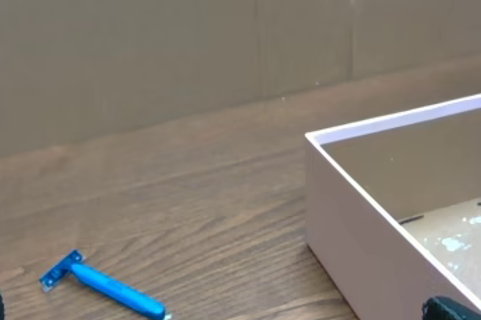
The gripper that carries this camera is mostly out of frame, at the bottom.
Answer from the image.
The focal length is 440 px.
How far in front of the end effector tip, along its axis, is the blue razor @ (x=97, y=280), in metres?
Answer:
0.191 metres from the fingertips.
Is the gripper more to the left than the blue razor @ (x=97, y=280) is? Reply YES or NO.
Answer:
NO
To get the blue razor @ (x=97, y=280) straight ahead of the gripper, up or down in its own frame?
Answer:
It's down in the gripper's frame.
